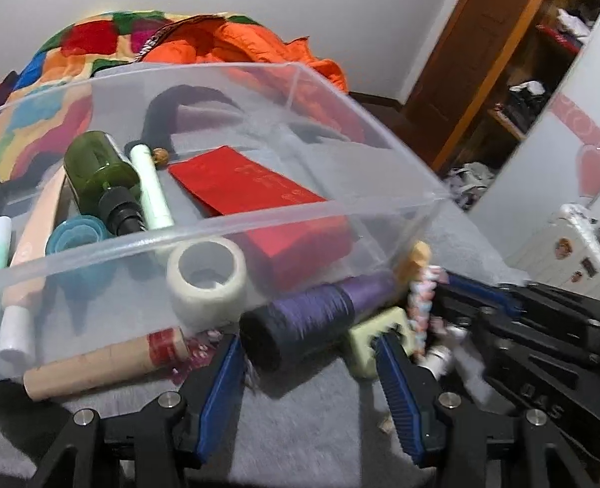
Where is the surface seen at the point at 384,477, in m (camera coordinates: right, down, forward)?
(0.037, 0.105, 0.104)

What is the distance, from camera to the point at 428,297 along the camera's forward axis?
14.9 cm

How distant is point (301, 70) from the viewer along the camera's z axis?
20.5 cm

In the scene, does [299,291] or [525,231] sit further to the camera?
[525,231]

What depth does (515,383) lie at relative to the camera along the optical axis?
0.087m

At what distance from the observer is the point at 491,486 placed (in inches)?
4.02

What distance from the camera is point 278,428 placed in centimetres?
11.4

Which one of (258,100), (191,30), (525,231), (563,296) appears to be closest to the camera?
(563,296)

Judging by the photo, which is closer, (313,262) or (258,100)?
(313,262)

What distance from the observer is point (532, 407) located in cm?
7.7

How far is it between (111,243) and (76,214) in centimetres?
12.6

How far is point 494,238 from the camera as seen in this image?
115.5 centimetres

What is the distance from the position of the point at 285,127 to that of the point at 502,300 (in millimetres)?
204

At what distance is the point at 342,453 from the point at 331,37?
81.75 inches

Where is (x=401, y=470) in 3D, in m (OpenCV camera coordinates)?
(0.047, 0.105, 0.108)

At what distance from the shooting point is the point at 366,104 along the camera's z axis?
216.3 centimetres

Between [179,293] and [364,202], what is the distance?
75 millimetres

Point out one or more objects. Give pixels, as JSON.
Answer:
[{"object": "purple thread spool", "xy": [307, 320]}]
